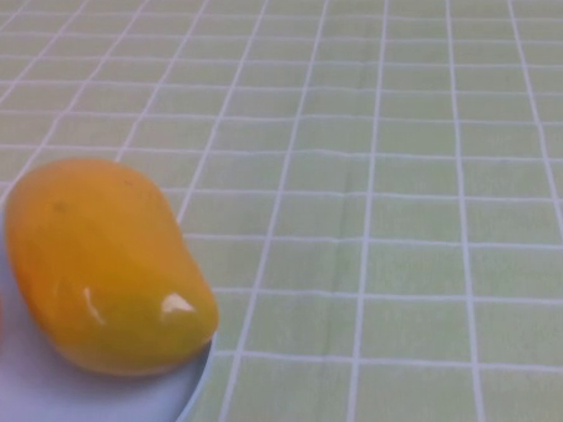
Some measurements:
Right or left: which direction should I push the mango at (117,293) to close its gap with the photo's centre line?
right
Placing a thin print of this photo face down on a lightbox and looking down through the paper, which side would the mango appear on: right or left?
right
